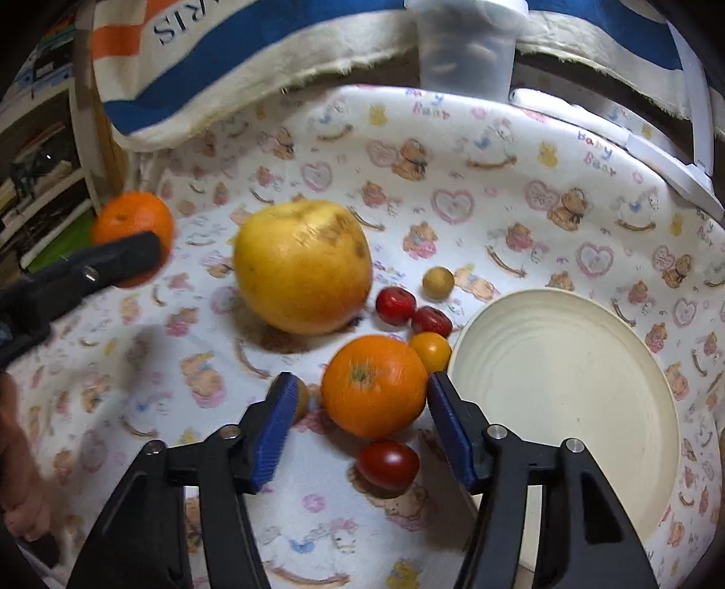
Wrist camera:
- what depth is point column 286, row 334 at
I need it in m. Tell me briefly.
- The z-distance from the camera to point column 286, row 334 is 0.182 m.
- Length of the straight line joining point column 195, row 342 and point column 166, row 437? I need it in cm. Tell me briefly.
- Going straight from point column 195, row 342 to point column 166, row 437 covers 7.3 cm.
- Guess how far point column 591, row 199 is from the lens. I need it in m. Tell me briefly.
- The range from the camera to point column 591, row 199 is 0.143 m.
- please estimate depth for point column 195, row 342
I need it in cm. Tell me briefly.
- Point column 195, row 342 is at a depth of 17.4 cm.
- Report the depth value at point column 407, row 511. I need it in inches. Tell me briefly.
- Relative to the camera, point column 407, row 511 sits at a depth of 4.1 in.
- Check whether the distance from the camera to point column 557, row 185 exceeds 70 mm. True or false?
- true
